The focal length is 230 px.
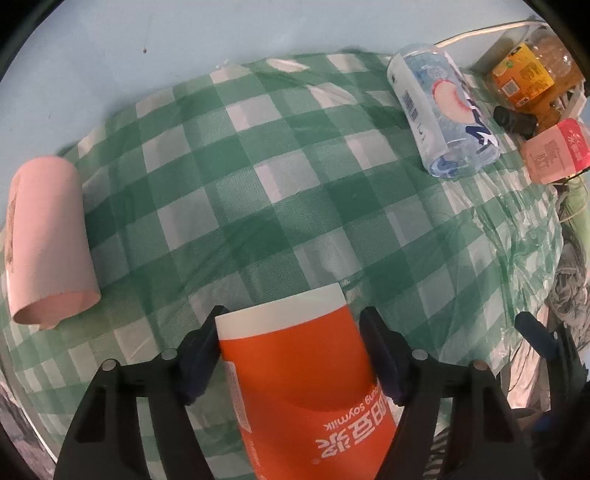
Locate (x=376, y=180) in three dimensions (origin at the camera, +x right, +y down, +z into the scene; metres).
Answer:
(0.060, -0.049, 0.150)

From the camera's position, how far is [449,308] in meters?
0.15

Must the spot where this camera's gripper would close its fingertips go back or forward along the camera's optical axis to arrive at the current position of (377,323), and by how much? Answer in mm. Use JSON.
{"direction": "back", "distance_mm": 36}

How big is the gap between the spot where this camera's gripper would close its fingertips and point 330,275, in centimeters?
3.0

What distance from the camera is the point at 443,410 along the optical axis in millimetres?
135

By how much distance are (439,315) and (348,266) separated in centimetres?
8.9

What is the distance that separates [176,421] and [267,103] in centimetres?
19.0

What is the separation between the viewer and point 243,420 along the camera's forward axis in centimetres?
7.5

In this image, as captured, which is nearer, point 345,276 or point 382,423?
point 382,423

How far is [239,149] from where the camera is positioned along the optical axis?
0.458 ft

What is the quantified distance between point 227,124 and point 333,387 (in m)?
0.17

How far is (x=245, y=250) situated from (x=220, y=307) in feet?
0.12

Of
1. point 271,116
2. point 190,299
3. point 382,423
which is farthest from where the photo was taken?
point 271,116

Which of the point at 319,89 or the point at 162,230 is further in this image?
the point at 319,89

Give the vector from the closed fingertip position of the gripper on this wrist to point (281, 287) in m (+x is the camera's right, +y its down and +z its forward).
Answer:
(-0.007, -0.012, 0.002)

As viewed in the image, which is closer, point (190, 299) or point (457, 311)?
point (190, 299)

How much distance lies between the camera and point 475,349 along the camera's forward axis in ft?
0.48

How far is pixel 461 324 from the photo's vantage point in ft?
0.48

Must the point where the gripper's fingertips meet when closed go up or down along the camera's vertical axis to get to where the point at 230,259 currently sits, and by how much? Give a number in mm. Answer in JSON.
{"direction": "up", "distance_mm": 28}

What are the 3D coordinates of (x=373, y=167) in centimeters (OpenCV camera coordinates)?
(5.9, -5.9, 15.1)

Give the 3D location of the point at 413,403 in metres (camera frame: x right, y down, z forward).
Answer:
(0.036, 0.046, 0.049)

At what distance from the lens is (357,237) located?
14.2 cm

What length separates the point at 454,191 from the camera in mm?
160

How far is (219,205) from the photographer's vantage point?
0.438 ft

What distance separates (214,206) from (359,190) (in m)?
0.10

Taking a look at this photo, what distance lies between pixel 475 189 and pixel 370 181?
12.9cm

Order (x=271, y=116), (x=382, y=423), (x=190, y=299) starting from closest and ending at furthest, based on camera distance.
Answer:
(x=382, y=423)
(x=190, y=299)
(x=271, y=116)
